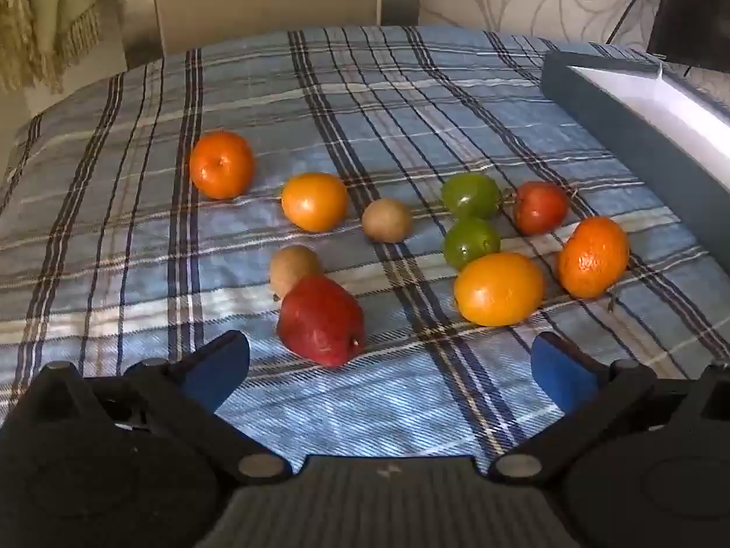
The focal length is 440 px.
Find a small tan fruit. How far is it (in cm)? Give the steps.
Location: (293, 264)
Edges: (270, 281), (314, 252)
Size in the image = sqrt((314 - 270)**2 + (281 - 252)**2) = 53 px
Real size ~ 2.3 cm
Distance = focal length * real size / size in the image = 440 * 2.3 / 53 = 19.1 cm
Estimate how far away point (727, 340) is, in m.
0.171
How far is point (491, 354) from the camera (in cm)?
17.0
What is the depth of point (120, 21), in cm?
40.7
